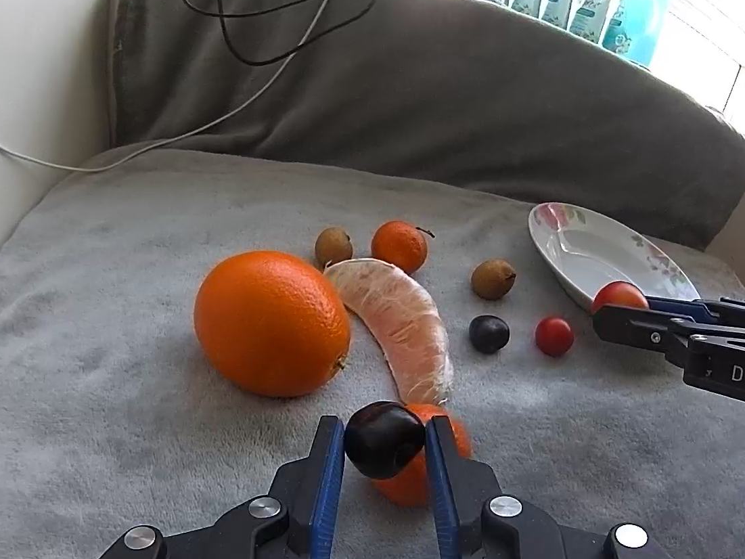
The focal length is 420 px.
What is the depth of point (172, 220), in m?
0.270
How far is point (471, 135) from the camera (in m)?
0.396
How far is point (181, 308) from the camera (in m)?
0.214
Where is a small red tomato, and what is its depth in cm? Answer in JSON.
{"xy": [620, 291], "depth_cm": 19.5}
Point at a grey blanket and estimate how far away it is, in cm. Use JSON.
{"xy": [63, 413], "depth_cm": 14.8}
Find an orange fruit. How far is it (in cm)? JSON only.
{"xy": [271, 321], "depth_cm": 16.3}
